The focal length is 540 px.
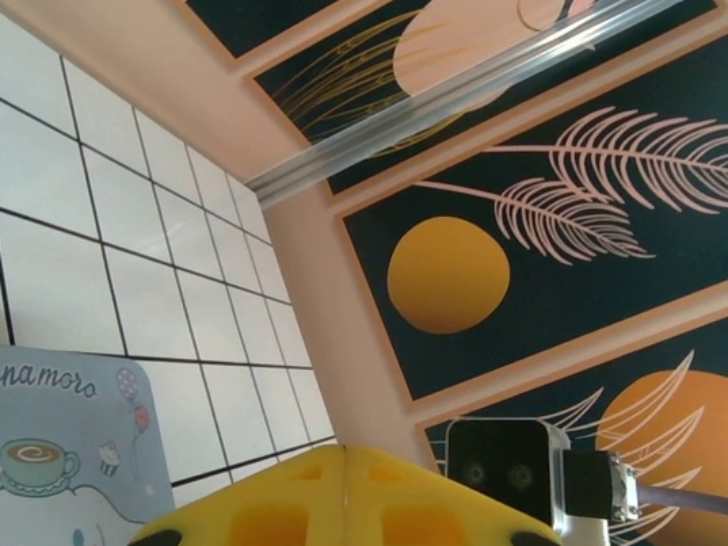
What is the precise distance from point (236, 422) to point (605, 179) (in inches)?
23.41

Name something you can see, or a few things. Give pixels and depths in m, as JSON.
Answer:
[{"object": "tin", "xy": [16, 491], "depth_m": 0.194}]

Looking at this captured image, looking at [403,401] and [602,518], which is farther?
[403,401]

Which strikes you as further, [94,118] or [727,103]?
[727,103]

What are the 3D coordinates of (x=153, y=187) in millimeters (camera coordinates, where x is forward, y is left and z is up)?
(547, 219, 89)

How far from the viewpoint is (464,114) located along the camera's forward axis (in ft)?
2.770

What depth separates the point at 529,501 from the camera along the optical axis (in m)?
0.191

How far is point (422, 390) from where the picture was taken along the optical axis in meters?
0.780

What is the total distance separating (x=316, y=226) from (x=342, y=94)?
0.711 ft

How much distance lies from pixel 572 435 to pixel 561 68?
530 millimetres

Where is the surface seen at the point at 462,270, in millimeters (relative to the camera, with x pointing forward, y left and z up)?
(799, -145, 4)

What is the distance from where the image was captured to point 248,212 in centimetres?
79.1

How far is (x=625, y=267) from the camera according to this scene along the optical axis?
0.737 meters

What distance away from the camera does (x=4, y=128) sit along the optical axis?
37.5cm

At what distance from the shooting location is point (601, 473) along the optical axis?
190 mm

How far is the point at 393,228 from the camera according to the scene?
841 mm

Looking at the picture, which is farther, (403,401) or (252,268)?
(403,401)

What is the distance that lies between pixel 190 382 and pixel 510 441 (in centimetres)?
33.8
